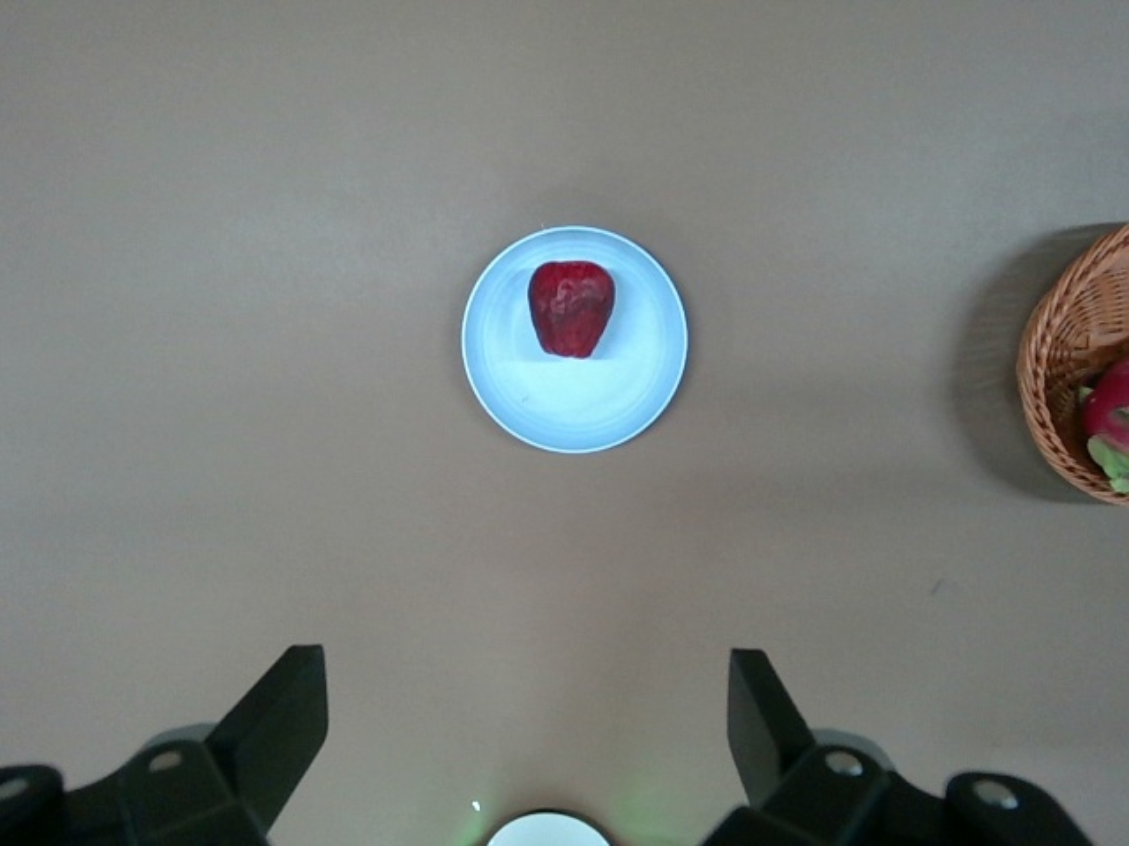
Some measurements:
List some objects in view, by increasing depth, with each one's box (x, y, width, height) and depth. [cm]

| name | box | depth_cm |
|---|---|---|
| red apple | [527, 261, 89, 97] | 55.3 |
| brown wicker basket | [1018, 226, 111, 280] | 58.1 |
| light blue plate | [462, 226, 226, 227] | 63.2 |

